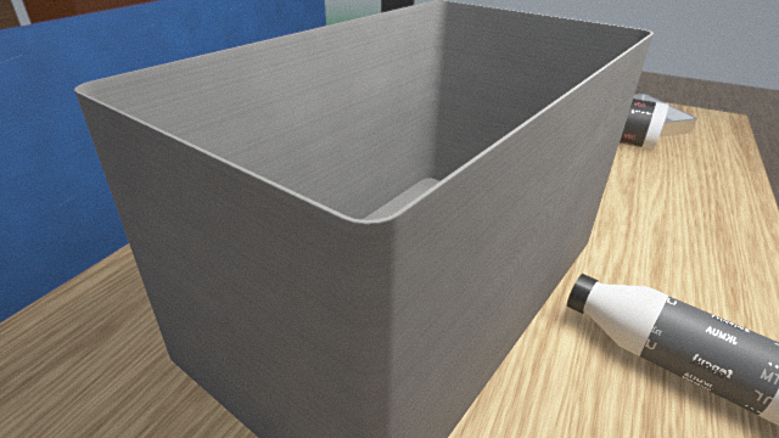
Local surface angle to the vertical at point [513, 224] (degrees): 0°
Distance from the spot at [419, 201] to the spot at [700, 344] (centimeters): 27.1cm
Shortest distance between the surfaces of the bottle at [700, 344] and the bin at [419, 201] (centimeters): 1.9cm
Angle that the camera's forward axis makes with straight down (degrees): 56°
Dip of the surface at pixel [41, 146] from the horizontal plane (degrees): 90°
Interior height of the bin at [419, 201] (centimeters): 20.2cm
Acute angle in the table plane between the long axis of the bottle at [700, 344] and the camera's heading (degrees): 51°
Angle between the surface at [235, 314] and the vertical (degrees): 0°
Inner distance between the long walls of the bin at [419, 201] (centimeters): 20.2cm
